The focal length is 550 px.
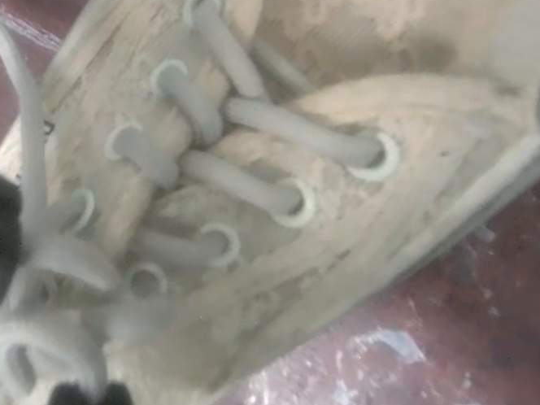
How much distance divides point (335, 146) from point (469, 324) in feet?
0.24

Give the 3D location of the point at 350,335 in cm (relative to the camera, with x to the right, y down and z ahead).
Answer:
(1.7, 3.1, 16.7)

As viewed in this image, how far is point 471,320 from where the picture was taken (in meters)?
0.16

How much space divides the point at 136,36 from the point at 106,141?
2.4 cm

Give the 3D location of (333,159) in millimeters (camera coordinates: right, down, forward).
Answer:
(10, -8, 109)

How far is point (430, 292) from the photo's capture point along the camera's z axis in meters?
0.16

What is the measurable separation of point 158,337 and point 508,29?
0.261 ft

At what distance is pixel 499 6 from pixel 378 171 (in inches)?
1.28

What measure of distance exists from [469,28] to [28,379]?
0.10 meters

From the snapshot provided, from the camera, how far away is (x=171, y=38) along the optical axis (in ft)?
0.37

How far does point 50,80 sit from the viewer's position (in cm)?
12.1

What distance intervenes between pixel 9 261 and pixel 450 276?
119 mm

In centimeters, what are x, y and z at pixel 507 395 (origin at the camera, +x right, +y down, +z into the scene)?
(5.0, 3.9, 16.2)

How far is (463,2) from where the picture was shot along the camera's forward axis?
4.42 inches

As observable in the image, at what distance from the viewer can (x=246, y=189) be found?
0.351ft

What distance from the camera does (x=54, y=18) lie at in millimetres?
168

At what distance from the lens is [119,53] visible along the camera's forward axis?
11.4 centimetres

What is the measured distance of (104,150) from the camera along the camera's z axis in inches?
4.21
